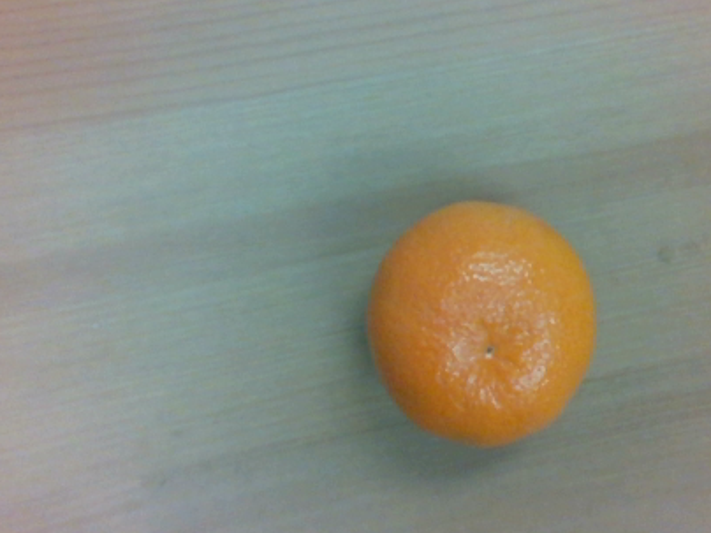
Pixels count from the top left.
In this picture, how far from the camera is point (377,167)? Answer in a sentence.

Point (377,167) is at a depth of 11.1 in.

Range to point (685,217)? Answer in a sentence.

Point (685,217) lies at roughly 11.1 in from the camera.

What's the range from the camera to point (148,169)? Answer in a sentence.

The depth at point (148,169) is 11.0 in.

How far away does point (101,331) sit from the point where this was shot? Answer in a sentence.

Seen from the camera, point (101,331) lies at a depth of 11.0 in.

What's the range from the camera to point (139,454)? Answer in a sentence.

The distance between the lens and point (139,454) is 11.0 in.

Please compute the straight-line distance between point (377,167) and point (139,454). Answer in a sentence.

A straight line from point (377,167) to point (139,454) would be 3.8 in long.

